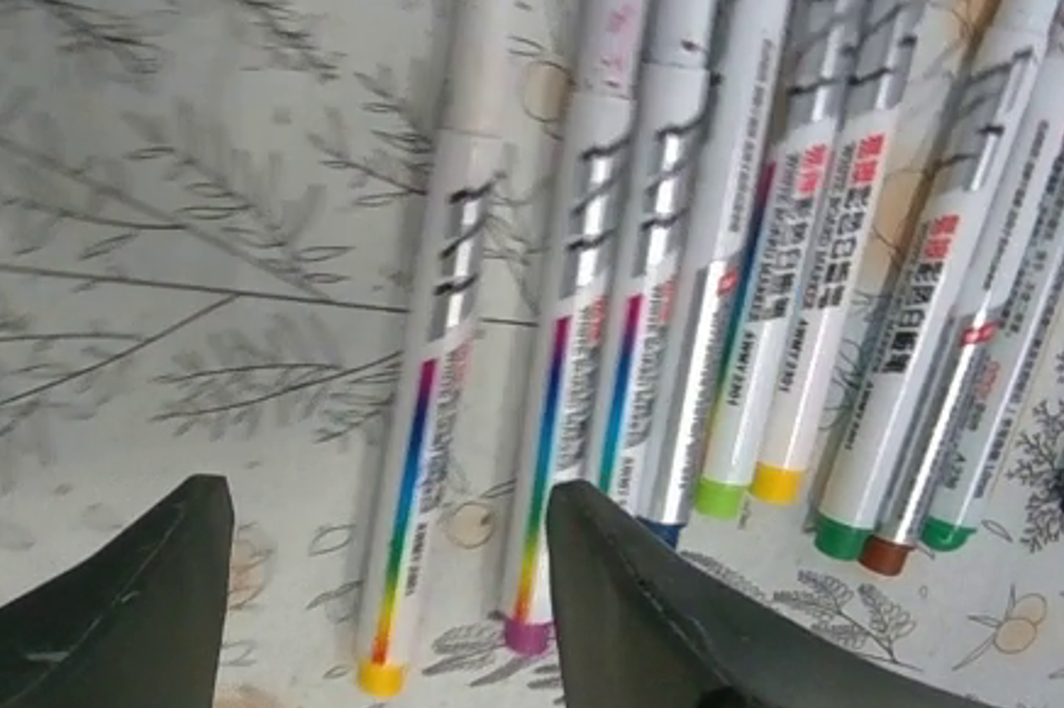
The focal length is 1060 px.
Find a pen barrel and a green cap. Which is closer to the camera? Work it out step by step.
Pen barrel: at (596, 118), depth ≈ 17.3 cm
Green cap: at (840, 540), depth ≈ 20.1 cm
Compare the depths: 17.3 < 20.1
Closer to the camera: pen barrel
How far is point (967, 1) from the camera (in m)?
0.181
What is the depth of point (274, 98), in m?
0.161
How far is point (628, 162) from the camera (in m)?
0.176
